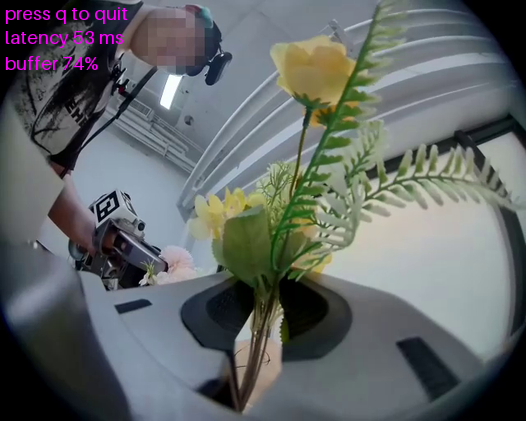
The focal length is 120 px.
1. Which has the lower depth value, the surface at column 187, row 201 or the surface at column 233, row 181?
the surface at column 233, row 181
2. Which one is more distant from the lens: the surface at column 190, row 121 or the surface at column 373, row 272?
the surface at column 190, row 121
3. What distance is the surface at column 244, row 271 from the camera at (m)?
~0.09 m
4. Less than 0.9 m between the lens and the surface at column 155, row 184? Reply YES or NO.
NO
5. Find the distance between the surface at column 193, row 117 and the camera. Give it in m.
~1.70 m
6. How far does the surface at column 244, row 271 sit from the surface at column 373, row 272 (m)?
~0.82 m
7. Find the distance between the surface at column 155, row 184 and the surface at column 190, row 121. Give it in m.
~1.37 m
